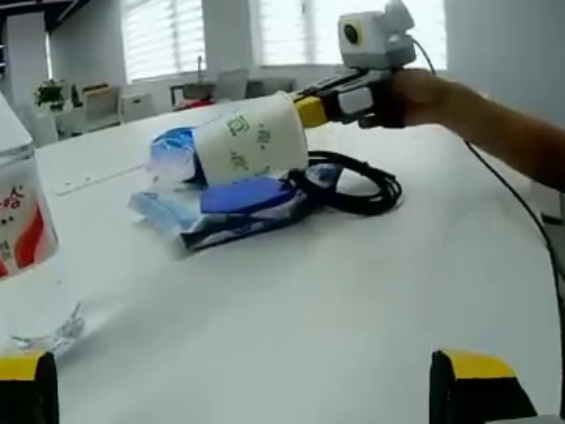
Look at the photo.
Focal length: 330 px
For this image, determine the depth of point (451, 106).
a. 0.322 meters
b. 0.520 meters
a. 0.322 meters
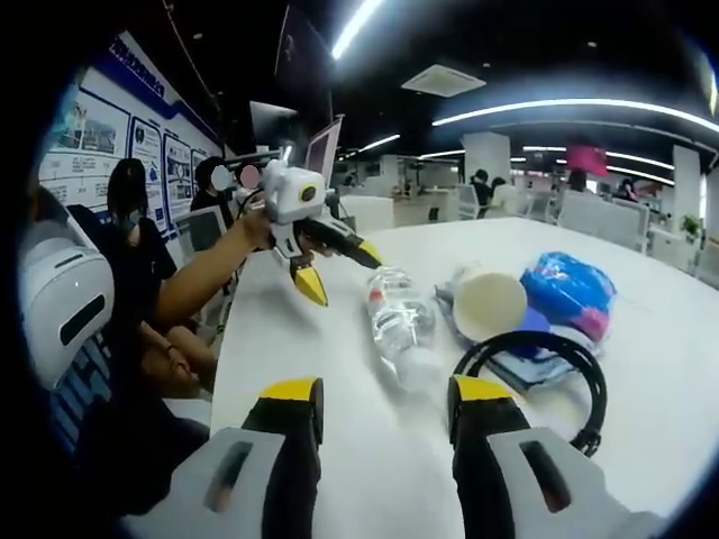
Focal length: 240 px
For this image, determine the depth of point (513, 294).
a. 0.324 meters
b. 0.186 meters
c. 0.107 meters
b. 0.186 meters
